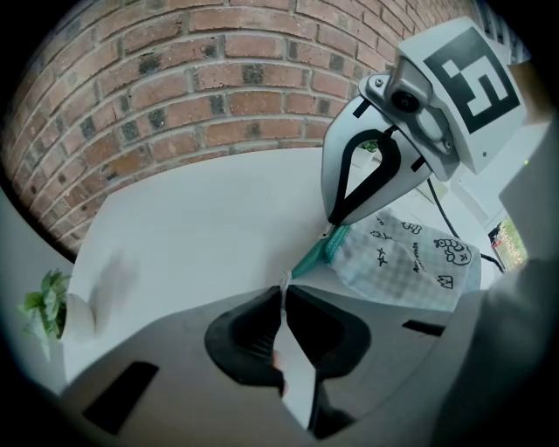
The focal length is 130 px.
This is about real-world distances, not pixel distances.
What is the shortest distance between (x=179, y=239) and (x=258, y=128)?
27.2 centimetres

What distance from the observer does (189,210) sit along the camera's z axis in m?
0.162

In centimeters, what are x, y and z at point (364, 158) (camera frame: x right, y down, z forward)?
(19.3, -14.8, 25.8)

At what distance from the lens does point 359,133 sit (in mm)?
82

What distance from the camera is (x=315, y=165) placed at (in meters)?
0.265

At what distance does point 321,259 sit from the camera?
12.6 cm

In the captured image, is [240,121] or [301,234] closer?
[301,234]

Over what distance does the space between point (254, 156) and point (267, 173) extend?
0.271ft

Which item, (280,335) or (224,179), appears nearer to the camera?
(280,335)

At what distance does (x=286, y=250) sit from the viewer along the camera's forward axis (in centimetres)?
13.5

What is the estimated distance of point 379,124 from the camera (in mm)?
73

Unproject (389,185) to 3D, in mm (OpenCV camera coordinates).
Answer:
(94, -32, 94)

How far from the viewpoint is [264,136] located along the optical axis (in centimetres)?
27.6

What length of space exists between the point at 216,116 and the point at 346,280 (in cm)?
34.2

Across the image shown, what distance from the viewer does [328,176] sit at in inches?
4.35

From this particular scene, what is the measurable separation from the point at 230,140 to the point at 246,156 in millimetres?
53

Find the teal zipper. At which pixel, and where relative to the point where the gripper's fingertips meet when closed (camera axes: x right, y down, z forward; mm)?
[314,257], offset (23, -21, 7)

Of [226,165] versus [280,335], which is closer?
[280,335]
